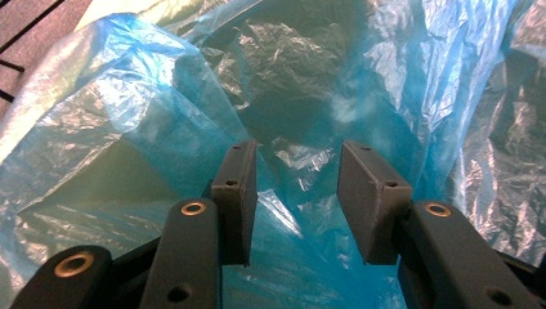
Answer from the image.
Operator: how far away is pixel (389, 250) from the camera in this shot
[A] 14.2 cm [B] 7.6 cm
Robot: B
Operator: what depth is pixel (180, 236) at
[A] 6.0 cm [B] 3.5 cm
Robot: A
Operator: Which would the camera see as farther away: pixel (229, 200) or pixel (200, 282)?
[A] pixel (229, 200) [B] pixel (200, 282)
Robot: A
